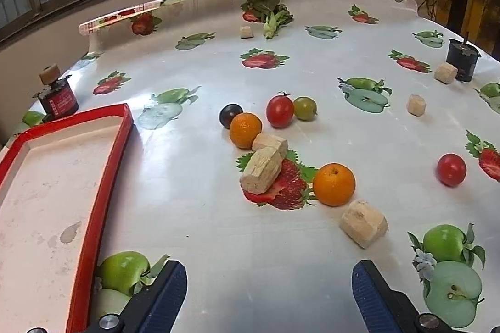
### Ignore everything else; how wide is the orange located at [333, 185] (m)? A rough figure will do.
Around 0.04 m.

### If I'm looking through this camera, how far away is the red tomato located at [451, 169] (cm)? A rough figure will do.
Around 23 cm.

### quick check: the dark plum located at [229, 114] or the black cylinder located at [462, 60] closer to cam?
The dark plum.

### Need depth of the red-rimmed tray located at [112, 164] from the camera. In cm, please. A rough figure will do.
Around 25 cm.

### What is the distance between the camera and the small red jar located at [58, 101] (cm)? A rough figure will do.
Around 33 cm.

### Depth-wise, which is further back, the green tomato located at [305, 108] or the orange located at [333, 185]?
The green tomato.

